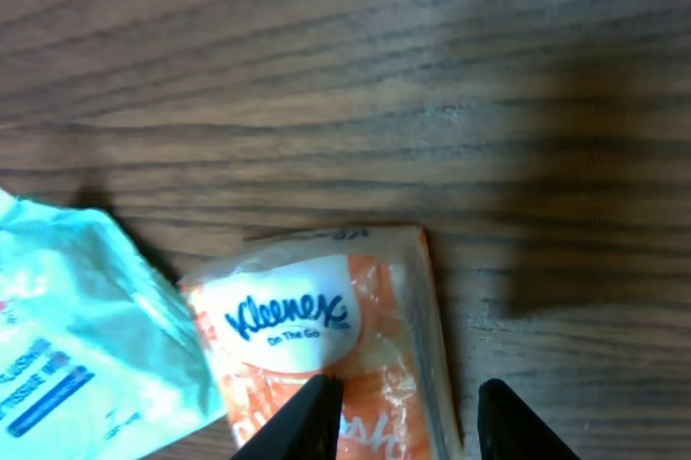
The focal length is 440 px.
Exercise: find the lateral displacement from the fingertips to the orange packet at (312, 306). Roughly is fine.
left 2 cm

Let me know the depth of the orange packet. Roughly is fine.
about 9 cm

how far should the hand go to the side and up or down to be in front of the white label at (282, 309)
Roughly is fine.
left 3 cm / up 2 cm

